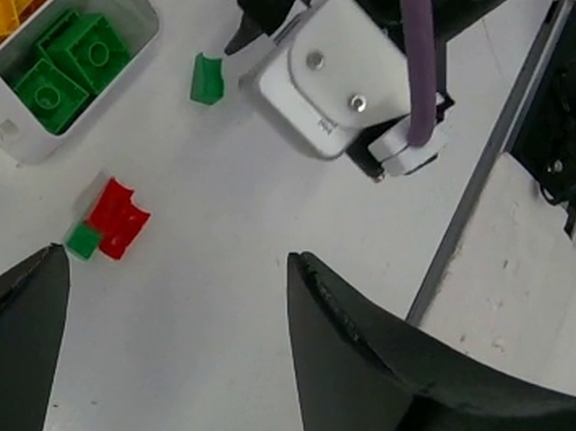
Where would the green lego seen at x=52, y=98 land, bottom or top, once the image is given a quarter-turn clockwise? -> top
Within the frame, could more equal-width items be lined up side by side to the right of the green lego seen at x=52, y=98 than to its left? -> yes
